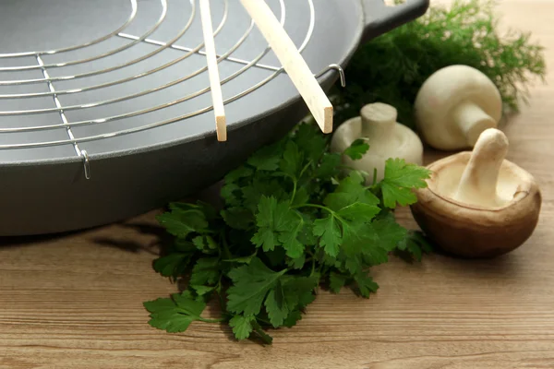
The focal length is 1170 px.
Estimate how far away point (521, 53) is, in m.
0.712
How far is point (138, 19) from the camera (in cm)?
68.4
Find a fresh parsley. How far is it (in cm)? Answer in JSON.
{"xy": [283, 237], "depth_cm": 52.9}
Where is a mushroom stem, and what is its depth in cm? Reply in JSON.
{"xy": [483, 170], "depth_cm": 57.0}
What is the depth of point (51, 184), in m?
0.507
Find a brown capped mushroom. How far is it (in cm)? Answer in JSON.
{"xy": [478, 201], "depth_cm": 58.1}
